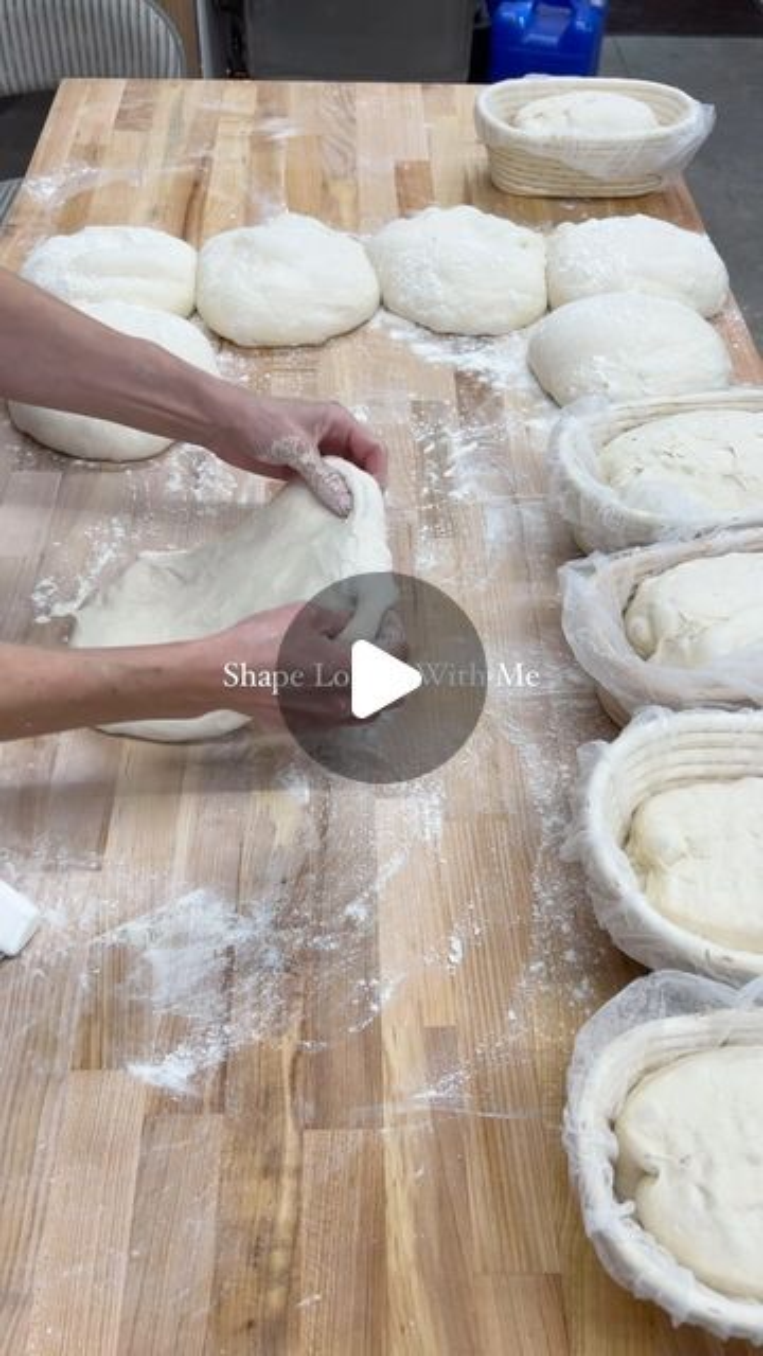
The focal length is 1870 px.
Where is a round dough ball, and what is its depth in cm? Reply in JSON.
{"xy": [107, 431], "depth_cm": 178.9}
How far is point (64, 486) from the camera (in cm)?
179.1
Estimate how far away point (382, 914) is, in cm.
147.0
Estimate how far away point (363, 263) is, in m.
1.970
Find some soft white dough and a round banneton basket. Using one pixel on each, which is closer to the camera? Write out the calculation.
Soft white dough: at (246, 585), depth ≈ 163.5 cm
Round banneton basket: at (588, 151), depth ≈ 205.0 cm
Depths: 163.5 < 205.0
Answer: soft white dough
